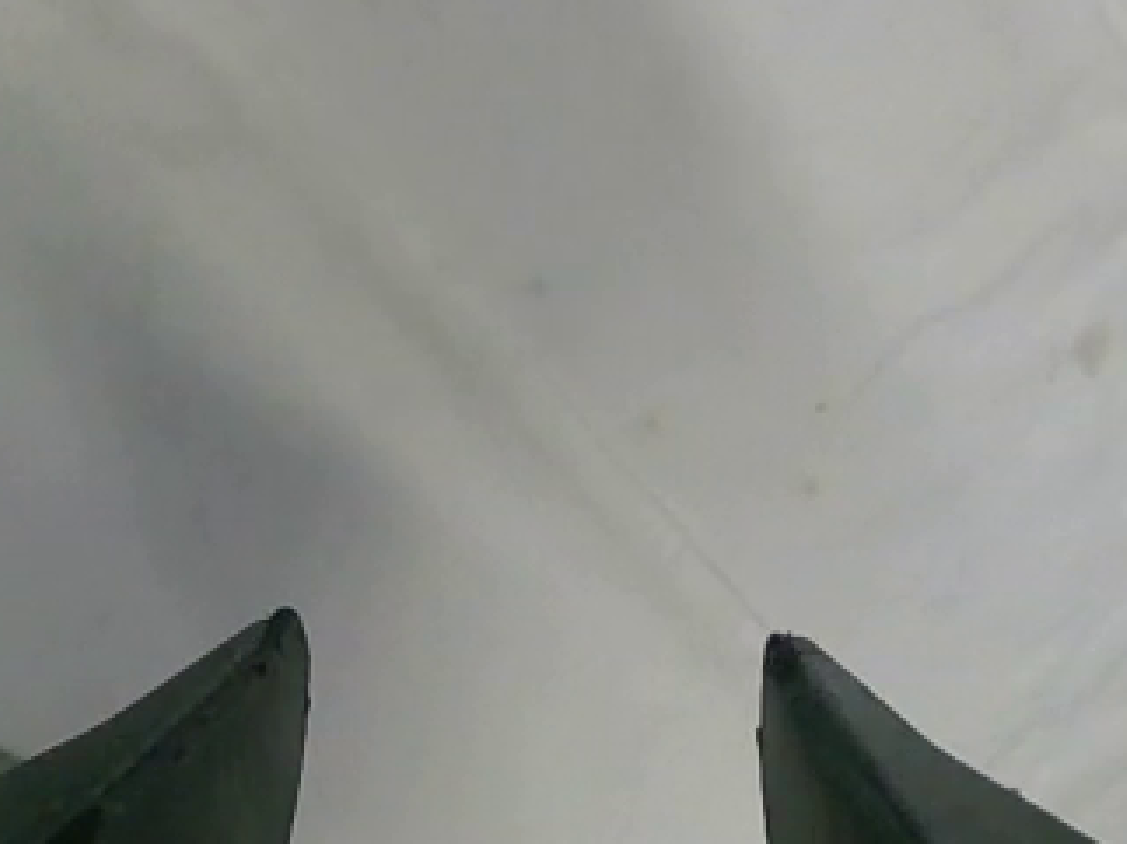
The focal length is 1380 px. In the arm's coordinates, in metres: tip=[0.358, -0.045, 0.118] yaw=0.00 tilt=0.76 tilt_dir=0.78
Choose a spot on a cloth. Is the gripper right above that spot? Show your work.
Cloth: at (572, 173)
Where the gripper would land: (206, 406)
Offset right in the picture: about 0.071 m
Offset up in the picture: about 0.034 m
Picture right, in the arm's axes = (cos(yaw), sin(yaw)) = (cos(0.00), sin(0.00)) = (1.000, 0.000)
Picture up, in the arm's axes = (-sin(yaw), cos(yaw)) = (0.000, 1.000)
Move = offset right * picture right + offset up * picture up = 0.071 * (1.000, 0.000) + 0.034 * (0.000, 1.000) = (0.071, 0.034) m
Target = tip + move = (0.358, -0.045) + (0.071, 0.034) = (0.429, -0.011) m
Distance to move = sqrt(0.071^2 + 0.034^2) = 0.079 m
Lined up (within 0.02 m)? 0.079 >= 0.02, so no
